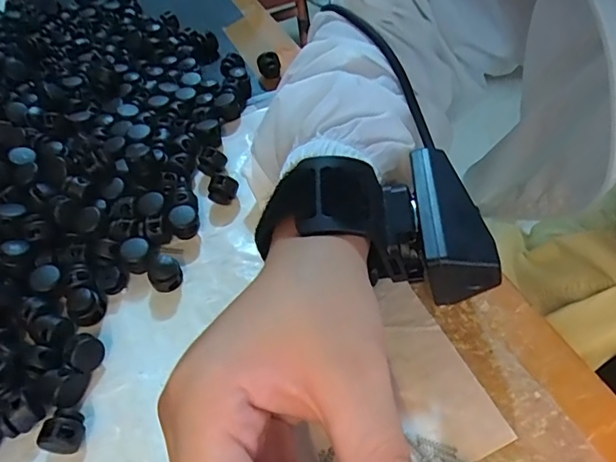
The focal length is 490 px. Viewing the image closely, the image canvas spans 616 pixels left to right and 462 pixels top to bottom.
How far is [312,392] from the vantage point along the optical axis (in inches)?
5.59

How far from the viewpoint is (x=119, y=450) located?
0.214 meters

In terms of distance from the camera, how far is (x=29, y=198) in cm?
27.8

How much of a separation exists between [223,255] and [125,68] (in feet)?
0.666

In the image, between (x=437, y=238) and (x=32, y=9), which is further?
(x=32, y=9)

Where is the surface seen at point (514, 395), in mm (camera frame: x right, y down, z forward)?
(89, 71, 214)

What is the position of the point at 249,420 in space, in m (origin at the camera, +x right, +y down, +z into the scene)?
(-0.016, 0.052, 0.134)

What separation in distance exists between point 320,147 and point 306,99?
3.0cm

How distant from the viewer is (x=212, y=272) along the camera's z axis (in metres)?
0.271

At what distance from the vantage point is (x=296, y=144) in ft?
0.786

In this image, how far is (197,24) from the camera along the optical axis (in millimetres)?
606

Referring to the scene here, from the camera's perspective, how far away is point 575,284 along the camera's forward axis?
14.18 inches

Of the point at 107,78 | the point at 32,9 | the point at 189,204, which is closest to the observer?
the point at 189,204

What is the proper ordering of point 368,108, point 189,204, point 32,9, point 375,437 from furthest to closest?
point 32,9 > point 189,204 > point 368,108 > point 375,437

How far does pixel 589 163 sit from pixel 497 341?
0.386 feet

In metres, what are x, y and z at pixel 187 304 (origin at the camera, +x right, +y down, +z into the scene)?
(-0.063, 0.039, 0.258)

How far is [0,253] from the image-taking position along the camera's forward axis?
0.252 m

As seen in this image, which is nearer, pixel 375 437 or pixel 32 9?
pixel 375 437

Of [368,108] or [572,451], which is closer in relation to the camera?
[572,451]

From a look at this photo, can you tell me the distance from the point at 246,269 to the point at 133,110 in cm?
16.0

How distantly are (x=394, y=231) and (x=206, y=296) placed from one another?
109mm

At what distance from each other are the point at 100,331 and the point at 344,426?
164 mm

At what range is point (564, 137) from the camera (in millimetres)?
279
